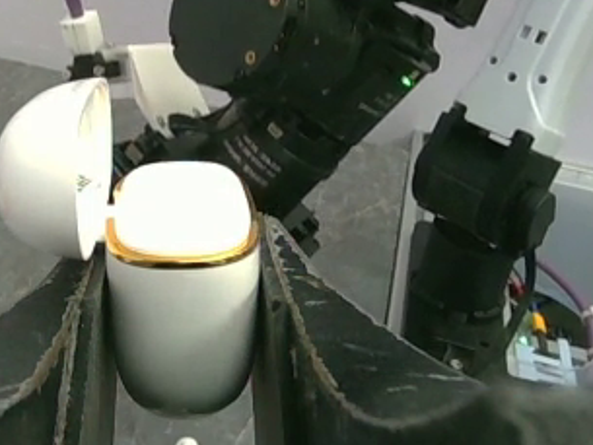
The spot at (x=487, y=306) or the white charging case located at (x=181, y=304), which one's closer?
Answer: the white charging case located at (x=181, y=304)
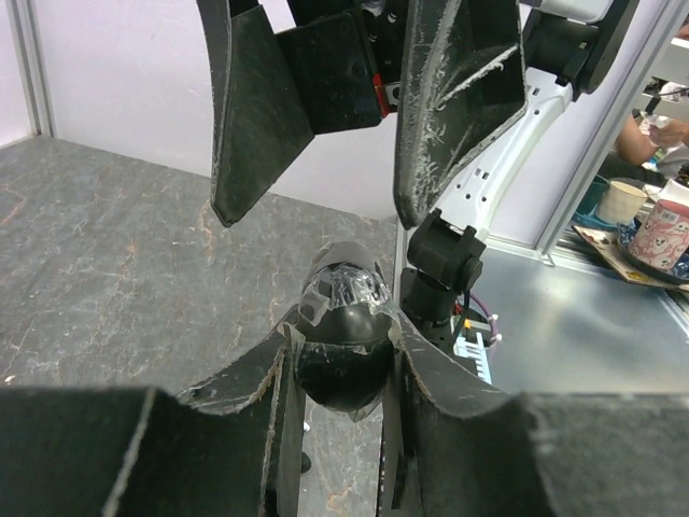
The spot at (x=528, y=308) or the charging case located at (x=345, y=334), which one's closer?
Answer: the charging case located at (x=345, y=334)
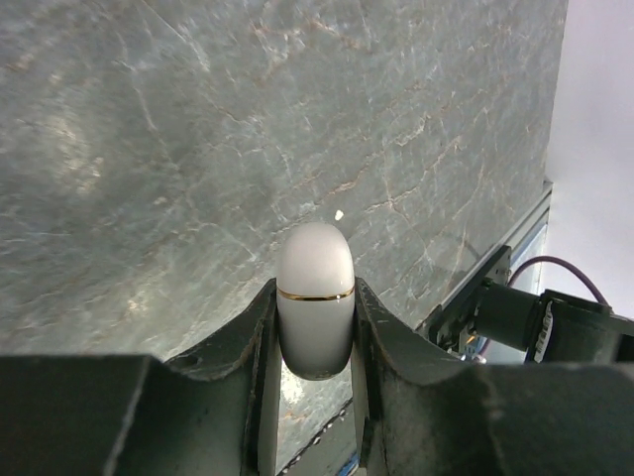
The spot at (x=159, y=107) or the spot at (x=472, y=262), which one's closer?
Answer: the spot at (x=159, y=107)
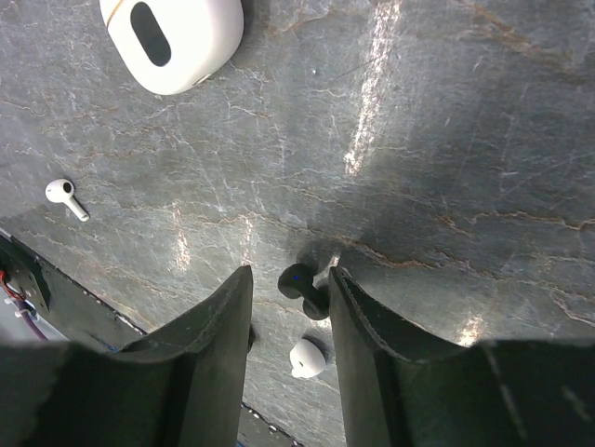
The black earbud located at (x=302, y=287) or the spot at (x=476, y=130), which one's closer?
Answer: the spot at (x=476, y=130)
